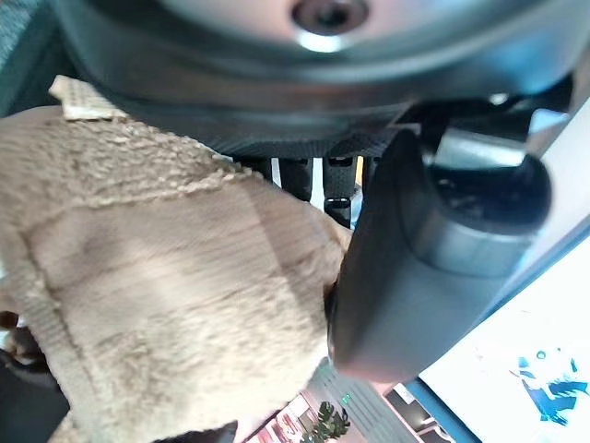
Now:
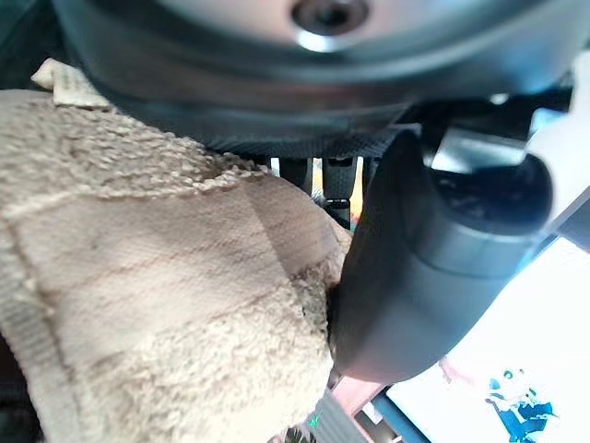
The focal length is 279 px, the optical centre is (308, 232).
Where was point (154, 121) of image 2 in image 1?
on the gripper
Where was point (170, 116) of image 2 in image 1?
on the gripper
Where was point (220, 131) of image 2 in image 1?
on the gripper
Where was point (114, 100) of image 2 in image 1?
on the gripper
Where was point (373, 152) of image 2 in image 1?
on the gripper
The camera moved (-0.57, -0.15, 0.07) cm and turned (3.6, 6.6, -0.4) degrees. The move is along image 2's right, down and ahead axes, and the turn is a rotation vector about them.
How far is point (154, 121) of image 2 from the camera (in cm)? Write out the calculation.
In image 1: it moves with the camera, so can't triangulate
Depth by eye ≈ 6.5 cm
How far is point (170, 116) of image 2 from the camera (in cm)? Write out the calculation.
In image 1: it moves with the camera, so can't triangulate
Depth by eye ≈ 6.3 cm
